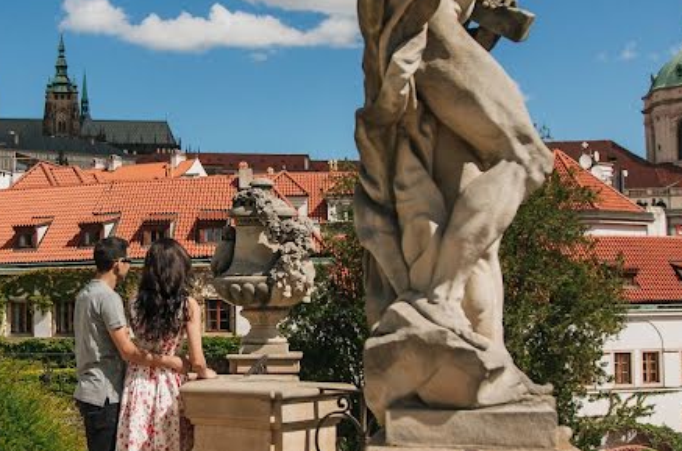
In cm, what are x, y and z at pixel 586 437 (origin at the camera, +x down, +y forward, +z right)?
(518, 2632, 591)

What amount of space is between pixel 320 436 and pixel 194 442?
31.3 inches

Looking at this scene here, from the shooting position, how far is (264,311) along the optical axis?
24.3 ft

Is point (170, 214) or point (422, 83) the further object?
point (170, 214)

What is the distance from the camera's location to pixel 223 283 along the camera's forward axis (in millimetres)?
7557

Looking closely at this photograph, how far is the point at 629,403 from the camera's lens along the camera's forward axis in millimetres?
36116

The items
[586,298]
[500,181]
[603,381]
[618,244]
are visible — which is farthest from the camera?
[618,244]

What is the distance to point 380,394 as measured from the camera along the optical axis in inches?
136

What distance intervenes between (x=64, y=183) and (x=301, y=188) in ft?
64.3

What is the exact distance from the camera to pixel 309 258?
8542mm

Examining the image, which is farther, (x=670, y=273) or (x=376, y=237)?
(x=670, y=273)

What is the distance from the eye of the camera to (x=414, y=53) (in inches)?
141

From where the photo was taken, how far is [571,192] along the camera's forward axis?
32810 mm

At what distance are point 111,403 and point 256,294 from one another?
1.89 m

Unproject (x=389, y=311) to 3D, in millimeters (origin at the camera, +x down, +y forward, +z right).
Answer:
(286, 3514, 157)

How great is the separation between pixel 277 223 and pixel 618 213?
3797 cm

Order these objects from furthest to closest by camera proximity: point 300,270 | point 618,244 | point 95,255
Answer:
point 618,244 → point 300,270 → point 95,255

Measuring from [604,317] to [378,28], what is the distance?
2632 centimetres

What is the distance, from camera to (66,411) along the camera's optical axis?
833 cm

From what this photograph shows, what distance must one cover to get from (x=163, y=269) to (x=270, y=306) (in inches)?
68.3

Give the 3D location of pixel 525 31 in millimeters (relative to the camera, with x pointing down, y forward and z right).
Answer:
(-750, 4182, 705)

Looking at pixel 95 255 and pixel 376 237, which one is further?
pixel 95 255

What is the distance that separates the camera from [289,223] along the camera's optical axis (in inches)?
338
